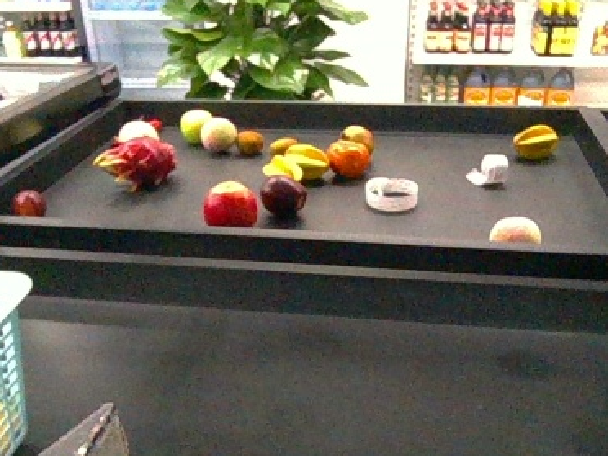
Q: Pixel [48, 149] — depth?
A. 134 cm B. 219 cm
A: A. 134 cm
Q: Pixel [102, 149] — depth?
A. 215 cm B. 309 cm C. 150 cm
A: C. 150 cm
Q: Pixel [152, 412] — depth?
A. 151 cm B. 72 cm C. 50 cm D. 105 cm
A: B. 72 cm
Q: Pixel [165, 365] — depth?
A. 31 cm B. 20 cm C. 80 cm D. 50 cm
A: C. 80 cm
Q: Pixel [74, 327] — depth?
A. 59 cm B. 88 cm
A: B. 88 cm
Q: Pixel [528, 196] — depth?
A. 57 cm B. 122 cm
A: B. 122 cm
Q: what is distance of pixel [574, 368] to the camera
A. 157 cm B. 76 cm C. 37 cm
A: B. 76 cm
Q: Estimate the true distance between pixel [102, 149] and pixel [528, 196].
A. 93 cm B. 48 cm
A: A. 93 cm
